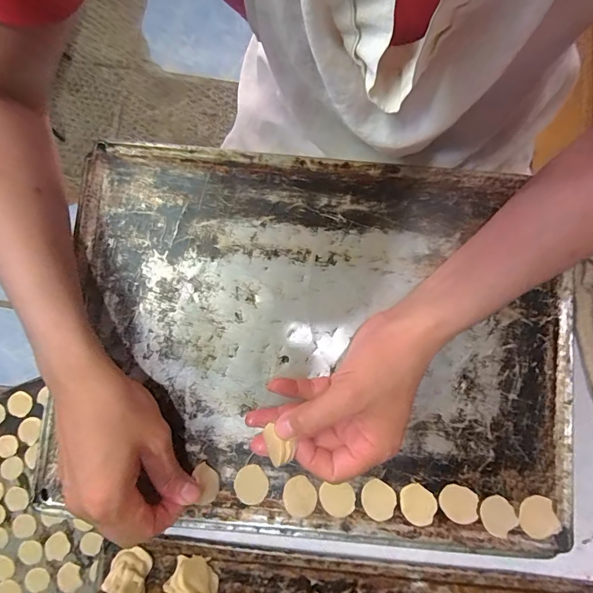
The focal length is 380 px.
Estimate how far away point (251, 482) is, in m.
0.33
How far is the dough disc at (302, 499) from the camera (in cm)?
33.1
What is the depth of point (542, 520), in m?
0.33
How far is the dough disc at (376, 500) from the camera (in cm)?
33.2
